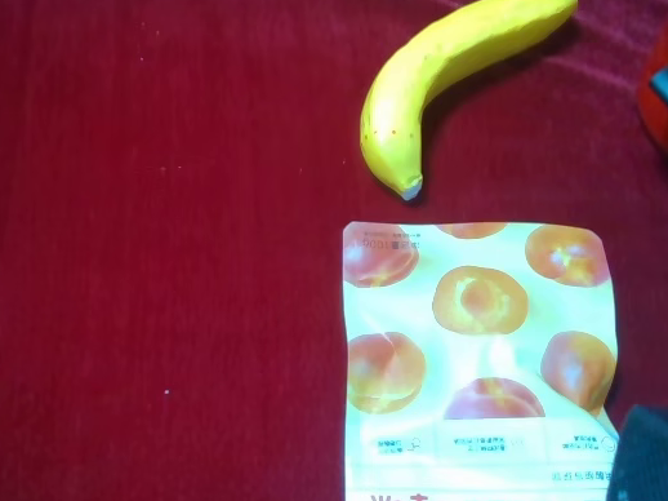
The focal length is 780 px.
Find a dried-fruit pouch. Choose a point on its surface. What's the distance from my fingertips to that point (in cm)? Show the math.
Where the fingertips would meet: pixel (286, 465), depth: about 12.4 cm
Dried-fruit pouch: pixel (476, 388), depth: about 36.2 cm
Forward = object depth - fingertip depth = 36.2 - 12.4 = 23.8 cm
Right of the fingertips: about 9.4 cm
Down from the fingertips: about 2.2 cm
Distance = sqrt(forward^2 + right^2 + down^2) = sqrt(23.8^2 + 9.4^2 + 2.2^2) = 25.7 cm
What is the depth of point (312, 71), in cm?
48.9
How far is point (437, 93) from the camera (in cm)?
46.9
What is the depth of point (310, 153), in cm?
45.6
